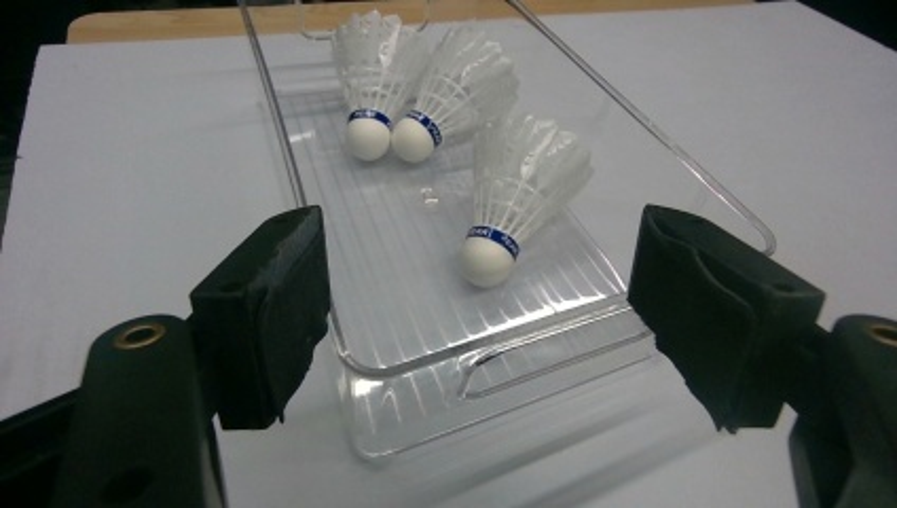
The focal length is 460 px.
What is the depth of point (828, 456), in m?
0.062
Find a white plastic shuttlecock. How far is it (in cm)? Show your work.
Position in the image: (381, 51)
Opposite edges: (342, 90), (418, 78)
Apparent size = √((418 - 342)² + (90 - 78)²) = 77 px
Physical size ≈ 4.5 cm
Distance = focal length × physical size / apparent size = 460 × 4.5 / 77 = 26.9 cm
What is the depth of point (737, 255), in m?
0.084
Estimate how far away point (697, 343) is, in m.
0.086
